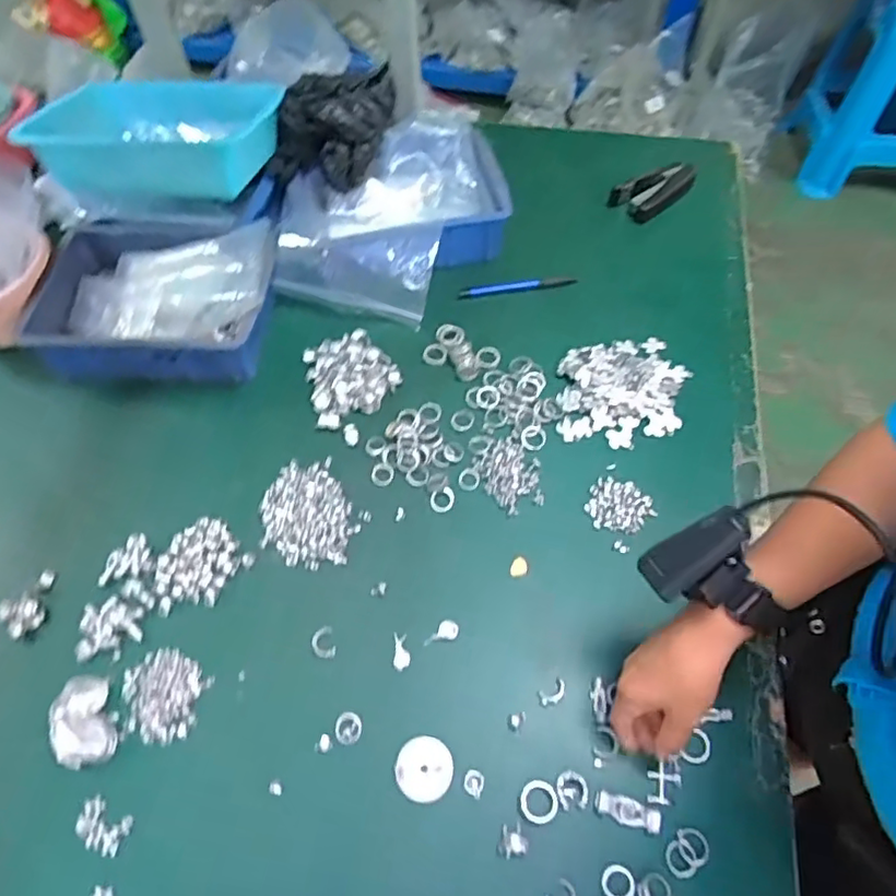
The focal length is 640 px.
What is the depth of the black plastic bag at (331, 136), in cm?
77.5
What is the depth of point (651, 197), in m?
0.82
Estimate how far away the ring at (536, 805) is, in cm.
47.2
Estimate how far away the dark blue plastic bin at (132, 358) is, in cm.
71.0
